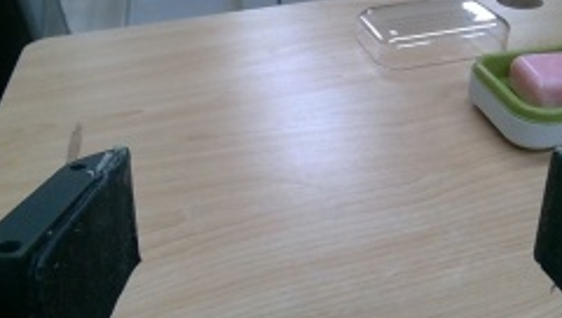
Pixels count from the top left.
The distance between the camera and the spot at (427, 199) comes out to 327 mm.
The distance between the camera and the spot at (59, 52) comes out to 552 mm.
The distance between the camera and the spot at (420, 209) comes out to 321 mm.
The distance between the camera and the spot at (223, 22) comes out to 590 mm.
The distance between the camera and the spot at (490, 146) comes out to 367 mm.
